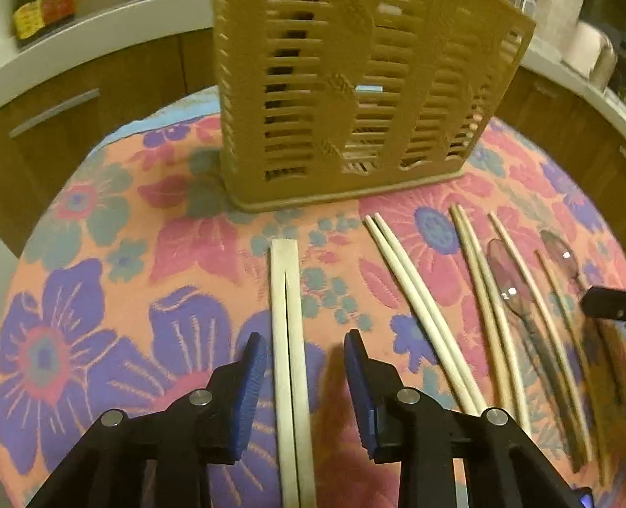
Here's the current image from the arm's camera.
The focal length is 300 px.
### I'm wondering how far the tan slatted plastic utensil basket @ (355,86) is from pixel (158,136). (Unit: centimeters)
about 16.6 cm

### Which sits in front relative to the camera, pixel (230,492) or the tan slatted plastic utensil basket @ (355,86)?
pixel (230,492)

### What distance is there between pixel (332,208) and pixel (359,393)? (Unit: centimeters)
about 11.7 cm

